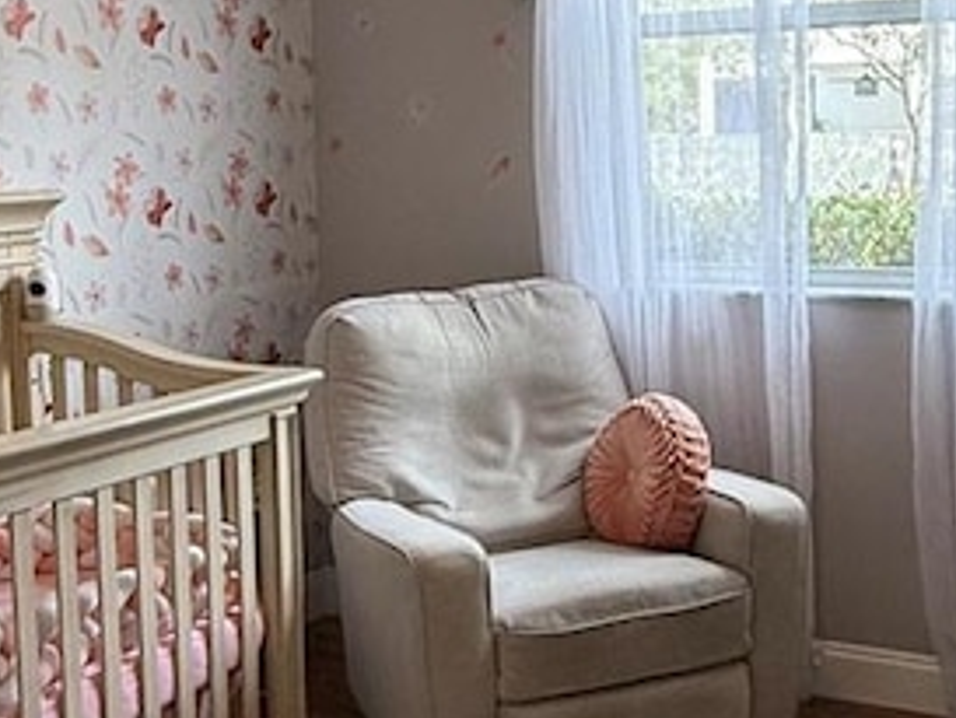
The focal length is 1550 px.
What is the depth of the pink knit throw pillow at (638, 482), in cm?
308.8
